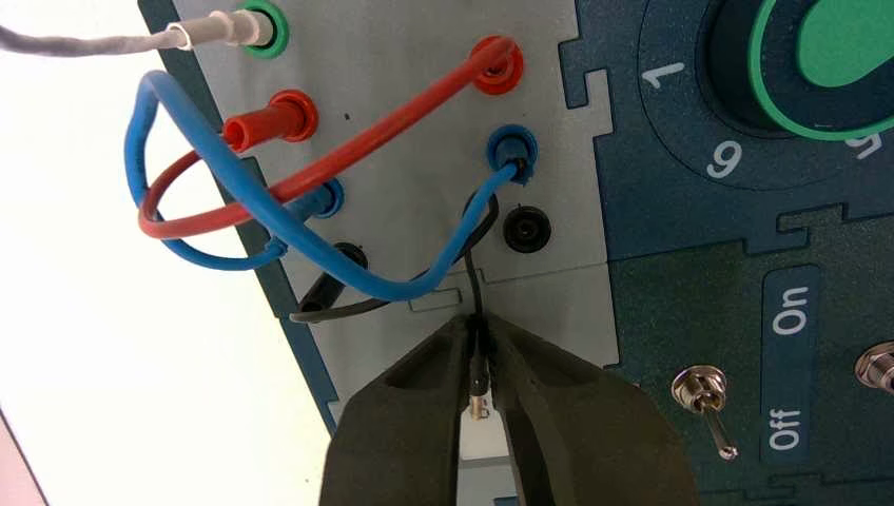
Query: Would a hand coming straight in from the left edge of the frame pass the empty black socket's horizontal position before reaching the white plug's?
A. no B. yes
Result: A
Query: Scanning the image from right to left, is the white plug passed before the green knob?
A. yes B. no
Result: B
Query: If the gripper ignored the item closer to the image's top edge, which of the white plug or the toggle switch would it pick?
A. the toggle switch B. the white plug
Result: A
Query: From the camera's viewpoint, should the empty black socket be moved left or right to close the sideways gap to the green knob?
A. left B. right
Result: B
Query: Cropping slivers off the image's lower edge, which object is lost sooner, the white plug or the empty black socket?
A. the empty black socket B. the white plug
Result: A
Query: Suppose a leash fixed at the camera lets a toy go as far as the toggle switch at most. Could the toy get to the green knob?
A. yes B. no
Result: A
